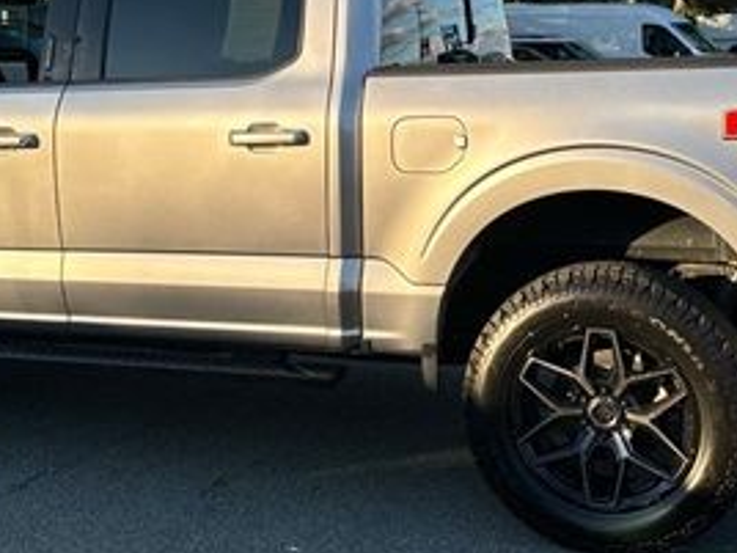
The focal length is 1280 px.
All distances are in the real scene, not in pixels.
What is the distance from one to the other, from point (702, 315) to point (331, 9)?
5.02 feet

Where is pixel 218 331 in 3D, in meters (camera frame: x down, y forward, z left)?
(0.19, 4.37, 0.51)

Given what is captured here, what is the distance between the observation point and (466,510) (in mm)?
4351

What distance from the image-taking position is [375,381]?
596cm

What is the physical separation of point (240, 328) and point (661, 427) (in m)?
1.42

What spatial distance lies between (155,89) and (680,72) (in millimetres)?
1751

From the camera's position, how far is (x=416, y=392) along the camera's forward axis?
18.9 ft

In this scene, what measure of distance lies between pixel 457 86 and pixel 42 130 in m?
1.51

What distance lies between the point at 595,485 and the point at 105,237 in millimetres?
1853

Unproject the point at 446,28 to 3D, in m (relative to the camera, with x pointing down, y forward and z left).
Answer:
(-0.95, 4.83, -0.30)

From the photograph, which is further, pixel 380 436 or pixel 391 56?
pixel 380 436

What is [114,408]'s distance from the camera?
551 centimetres

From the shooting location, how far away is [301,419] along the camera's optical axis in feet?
17.5

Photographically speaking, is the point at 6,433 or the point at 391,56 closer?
the point at 391,56

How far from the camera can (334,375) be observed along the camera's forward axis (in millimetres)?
4275

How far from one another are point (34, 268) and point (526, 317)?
1.80 meters

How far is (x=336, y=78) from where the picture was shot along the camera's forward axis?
161 inches

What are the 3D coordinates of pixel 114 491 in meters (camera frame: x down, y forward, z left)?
(0.75, 4.55, 0.90)

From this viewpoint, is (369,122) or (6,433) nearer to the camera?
(369,122)

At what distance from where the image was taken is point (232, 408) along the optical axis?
18.0ft

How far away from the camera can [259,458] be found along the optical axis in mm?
4878
